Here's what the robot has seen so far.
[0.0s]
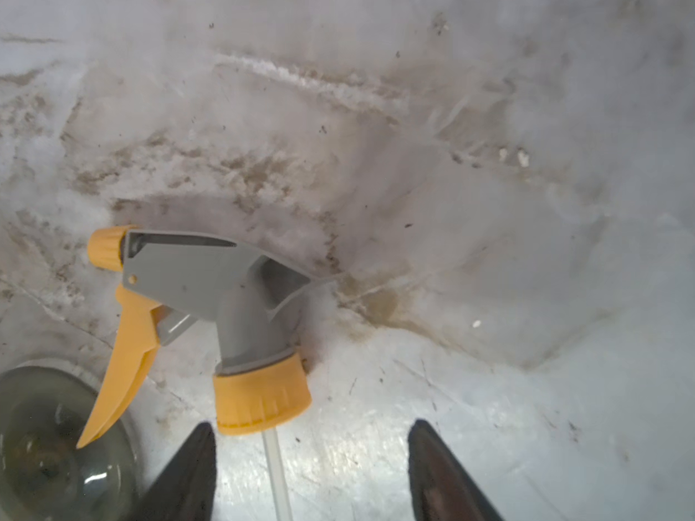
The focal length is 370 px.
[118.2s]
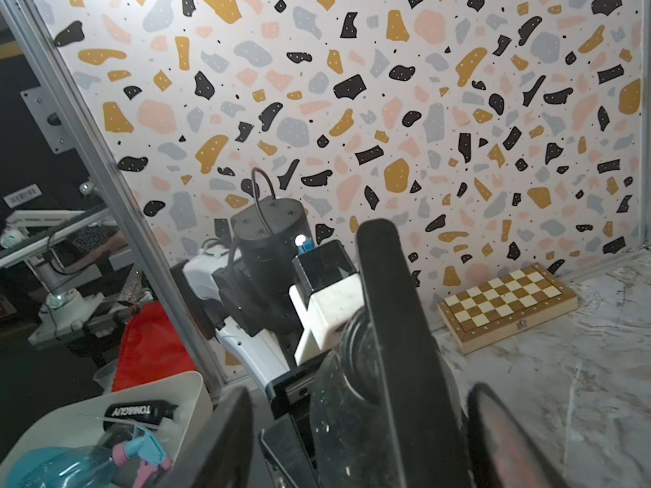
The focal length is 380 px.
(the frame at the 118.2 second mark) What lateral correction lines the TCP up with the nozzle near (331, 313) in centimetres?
left by 1.7 centimetres
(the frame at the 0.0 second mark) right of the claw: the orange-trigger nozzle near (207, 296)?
no
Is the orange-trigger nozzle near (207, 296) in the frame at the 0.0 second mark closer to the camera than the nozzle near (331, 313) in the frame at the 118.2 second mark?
yes
